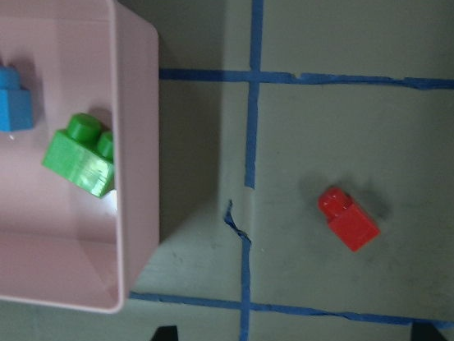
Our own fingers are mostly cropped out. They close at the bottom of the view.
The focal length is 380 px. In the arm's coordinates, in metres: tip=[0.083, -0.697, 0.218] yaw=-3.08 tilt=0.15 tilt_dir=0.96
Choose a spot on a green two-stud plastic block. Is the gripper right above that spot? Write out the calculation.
Green two-stud plastic block: at (79, 154)
Going straight down, the gripper lands at: (299, 207)
Offset right in the image ≈ -0.195 m
Offset up in the image ≈ 0.058 m
Image right, in the arm's axes = (cos(yaw), sin(yaw)) = (cos(-3.08), sin(-3.08)) = (-0.998, -0.062)
Image up, in the arm's axes = (-sin(yaw), cos(yaw)) = (0.062, -0.998)
Move = offset right × image right + offset up × image up = -0.195 × (-0.998, -0.062) + 0.058 × (0.062, -0.998) = (0.198, -0.046) m
New position = tip + move = (0.083, -0.697) + (0.198, -0.046) = (0.281, -0.743) m
Distance to move = √(0.198² + (-0.046)²) = 0.203 m
Lined up (within 0.02 m)? 0.203 ≥ 0.02, so no
